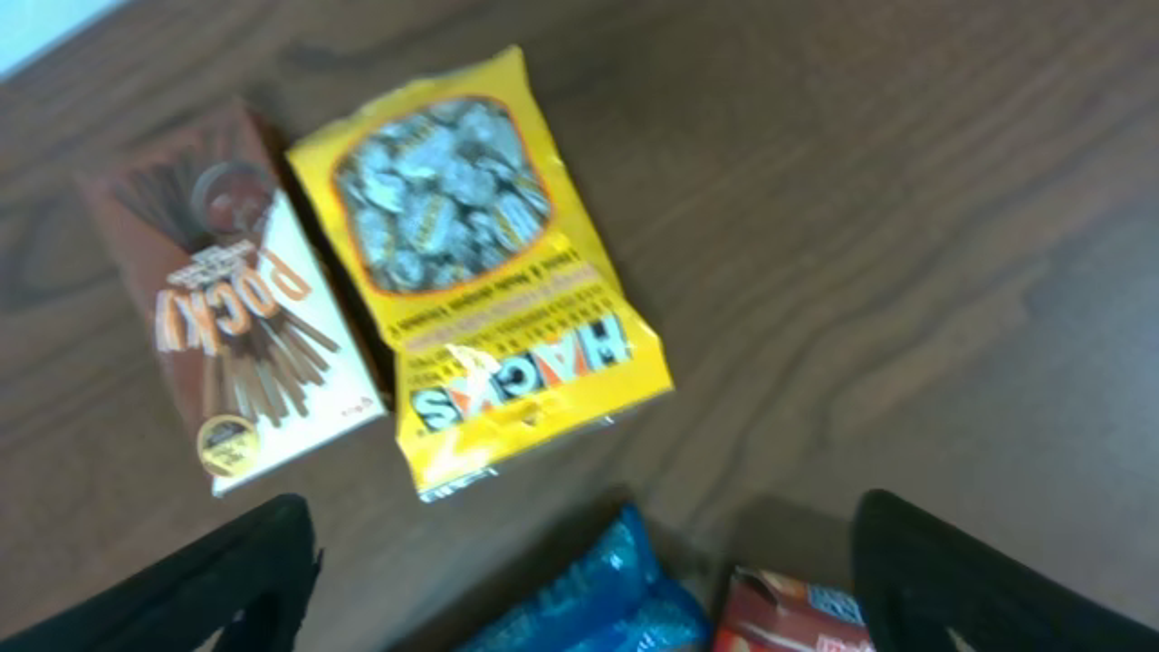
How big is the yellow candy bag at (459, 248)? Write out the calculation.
Physical span ≈ 16.3 cm
Opposite edges: (386, 94), (549, 438)
Apparent span = √((549 − 386)² + (438 − 94)²) = 381 px
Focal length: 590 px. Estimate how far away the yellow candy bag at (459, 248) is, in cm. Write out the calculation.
Depth = focal length × physical span ÷ apparent span = 590 × 16.3 ÷ 381 = 25.2 cm
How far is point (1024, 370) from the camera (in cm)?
25.0
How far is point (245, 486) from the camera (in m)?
0.26
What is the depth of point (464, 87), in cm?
25.0
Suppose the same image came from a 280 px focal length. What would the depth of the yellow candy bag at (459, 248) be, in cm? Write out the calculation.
Depth = focal length × physical span ÷ apparent span = 280 × 16.3 ÷ 381 = 12.0 cm
